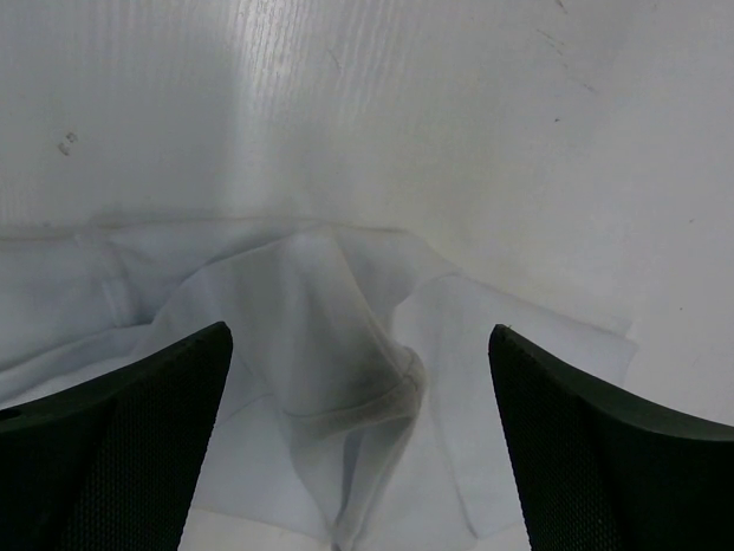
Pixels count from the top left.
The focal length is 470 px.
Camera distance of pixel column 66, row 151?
172 millimeters.
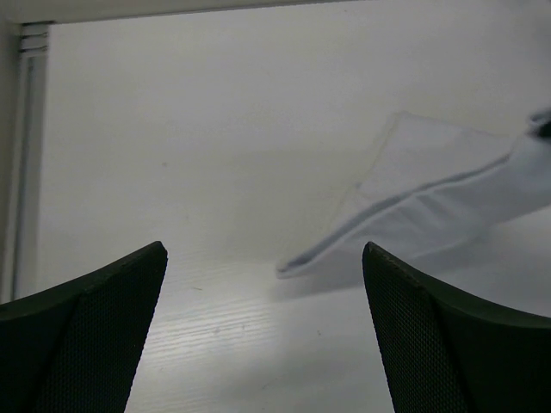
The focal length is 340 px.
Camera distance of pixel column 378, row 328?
125 millimeters.
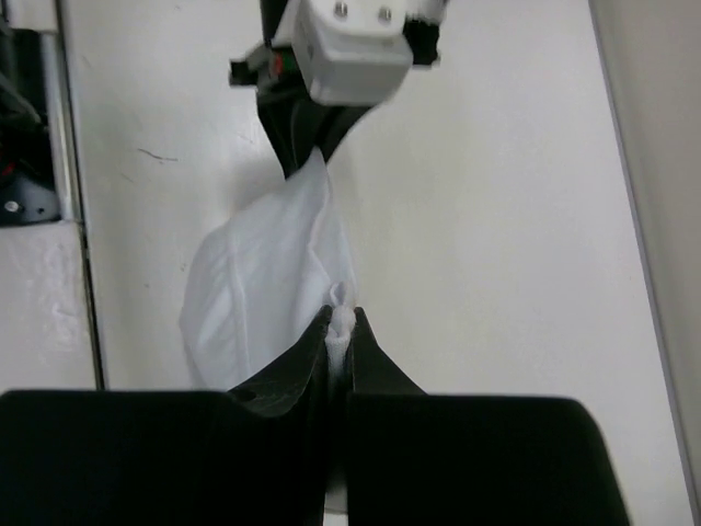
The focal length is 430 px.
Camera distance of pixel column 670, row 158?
585 millimeters.
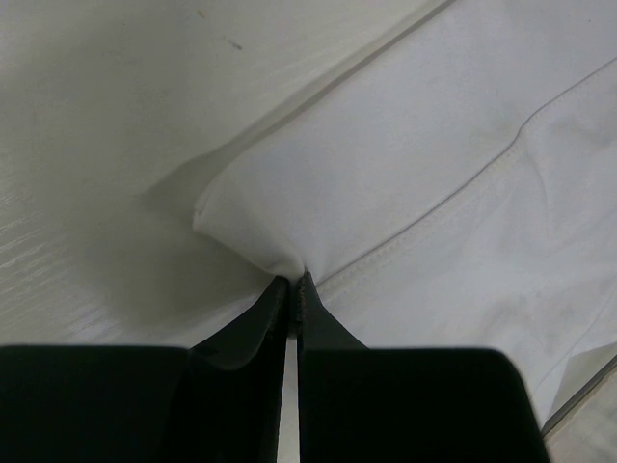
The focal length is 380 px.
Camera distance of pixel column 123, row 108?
106 millimeters.
